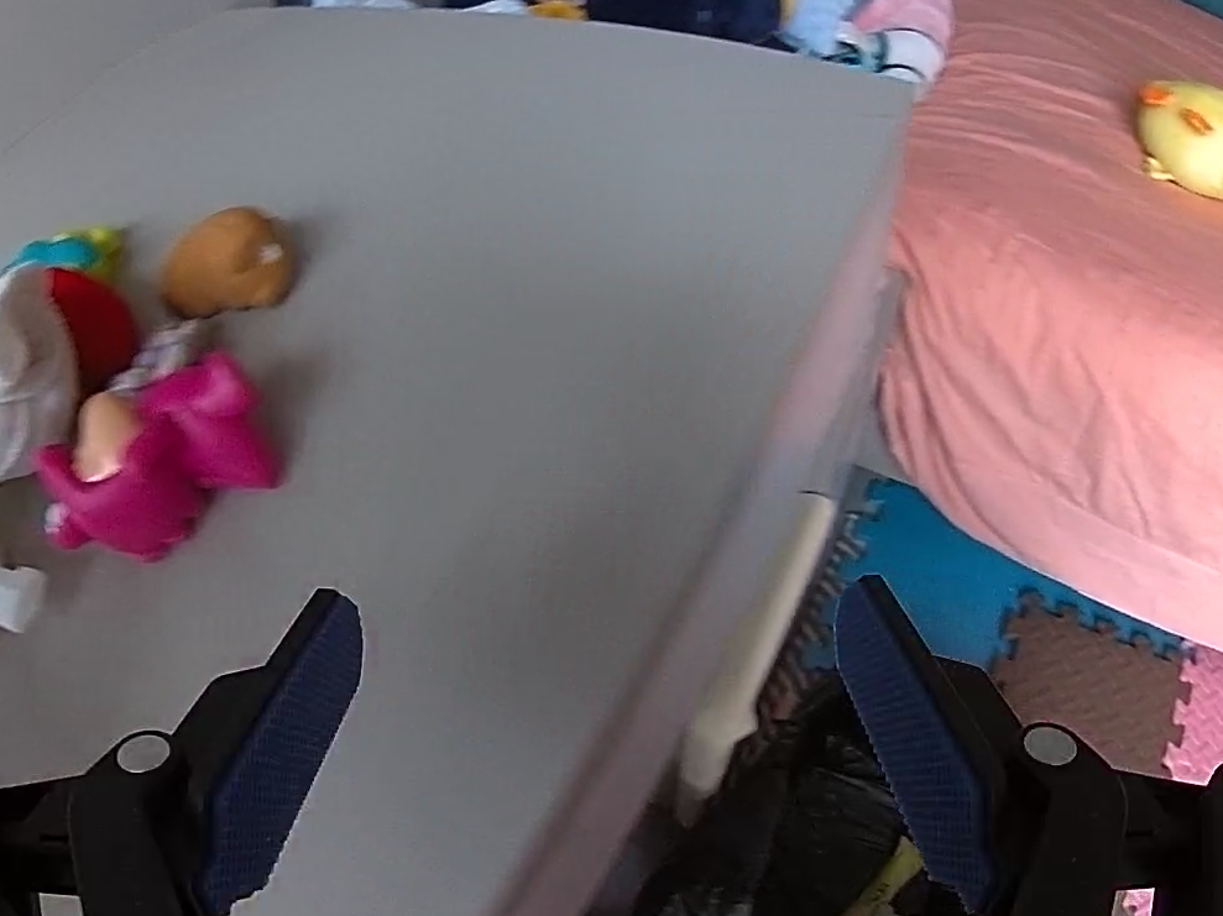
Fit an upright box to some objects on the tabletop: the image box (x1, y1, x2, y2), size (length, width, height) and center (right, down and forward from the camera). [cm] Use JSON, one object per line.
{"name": "pink plush doll", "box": [38, 352, 281, 561], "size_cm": [6.4, 2.7, 3.7], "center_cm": [-11.2, 0.7, 16.6]}

